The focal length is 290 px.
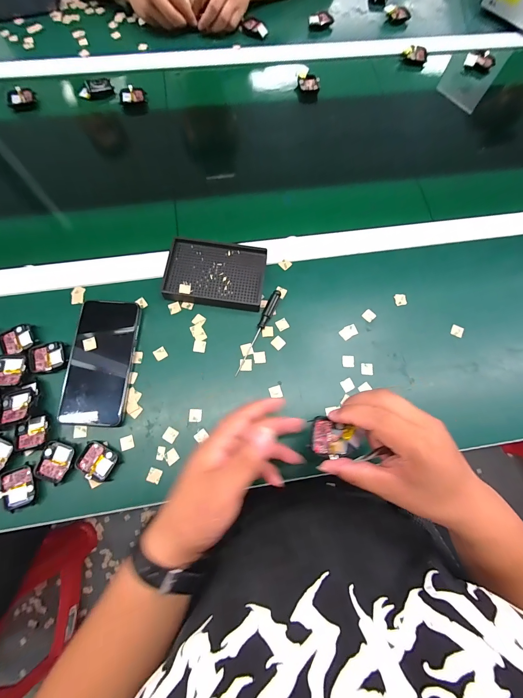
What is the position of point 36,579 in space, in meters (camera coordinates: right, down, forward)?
(-0.571, 0.585, 0.740)

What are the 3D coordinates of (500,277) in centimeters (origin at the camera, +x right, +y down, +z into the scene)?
(35.6, -10.6, 43.4)

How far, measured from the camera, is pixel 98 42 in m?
0.571

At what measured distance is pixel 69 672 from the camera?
9.60 inches

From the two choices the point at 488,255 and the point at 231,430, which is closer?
the point at 231,430

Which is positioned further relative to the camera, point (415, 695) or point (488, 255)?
point (488, 255)

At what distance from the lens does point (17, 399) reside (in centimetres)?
35.5

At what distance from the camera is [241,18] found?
0.590 metres

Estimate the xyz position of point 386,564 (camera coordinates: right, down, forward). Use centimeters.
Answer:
(11.1, 19.2, 26.0)

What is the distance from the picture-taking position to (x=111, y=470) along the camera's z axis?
34.8 centimetres

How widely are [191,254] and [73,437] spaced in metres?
0.283

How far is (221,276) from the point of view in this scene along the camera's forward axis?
1.353ft

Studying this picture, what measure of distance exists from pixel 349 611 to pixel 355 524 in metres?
0.108

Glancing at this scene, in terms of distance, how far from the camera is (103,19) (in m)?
0.592

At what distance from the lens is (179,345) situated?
398mm

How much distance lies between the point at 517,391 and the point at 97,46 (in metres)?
0.949

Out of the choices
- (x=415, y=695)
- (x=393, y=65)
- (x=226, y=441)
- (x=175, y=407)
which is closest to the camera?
(x=415, y=695)

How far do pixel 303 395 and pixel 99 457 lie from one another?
0.261 meters

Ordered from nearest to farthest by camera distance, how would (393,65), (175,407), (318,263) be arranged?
(175,407) < (318,263) < (393,65)

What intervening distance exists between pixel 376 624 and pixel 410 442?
128mm

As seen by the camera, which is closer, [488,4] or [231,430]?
[231,430]

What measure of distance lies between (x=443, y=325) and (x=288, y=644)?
405 millimetres

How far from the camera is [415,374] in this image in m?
0.398
